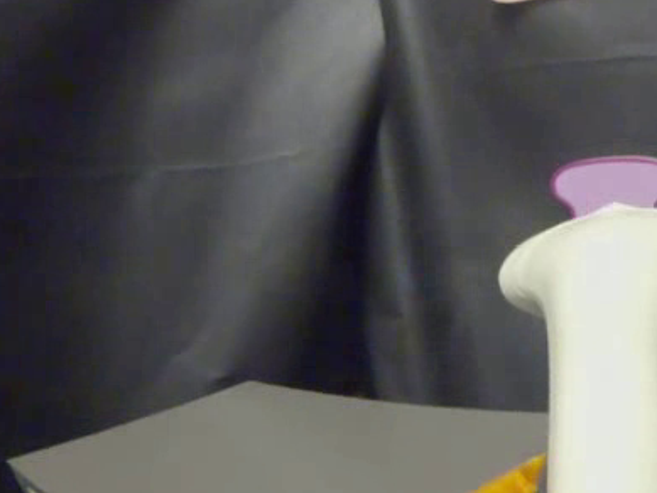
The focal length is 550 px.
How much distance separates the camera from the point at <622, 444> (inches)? 4 inches
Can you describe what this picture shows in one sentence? A pale, rounded object with a purple part at its top stands on the right, near a grey surface with a bit of orange on it, in front of a dark, creased hanging sheet.
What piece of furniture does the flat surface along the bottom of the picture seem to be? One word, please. Table
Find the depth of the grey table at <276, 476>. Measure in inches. 13 inches
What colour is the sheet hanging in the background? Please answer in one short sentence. The sheet is black.
